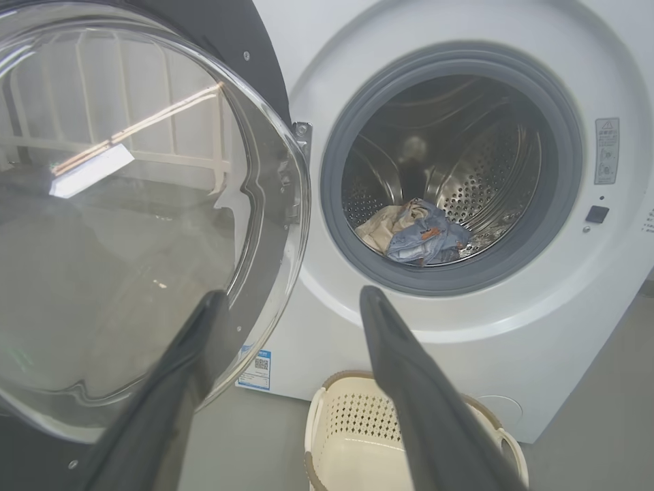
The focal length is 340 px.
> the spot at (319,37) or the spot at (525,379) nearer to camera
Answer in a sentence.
The spot at (319,37) and the spot at (525,379) differ in depth, and the closer of them is the spot at (319,37).
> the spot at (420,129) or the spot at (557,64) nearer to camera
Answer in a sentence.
The spot at (420,129) and the spot at (557,64) differ in depth, and the closer of them is the spot at (557,64).
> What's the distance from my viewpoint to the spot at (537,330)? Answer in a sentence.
The spot at (537,330) sits 48.8cm from the camera.
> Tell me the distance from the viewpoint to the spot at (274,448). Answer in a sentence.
The camera sees the spot at (274,448) at a depth of 55.8cm.
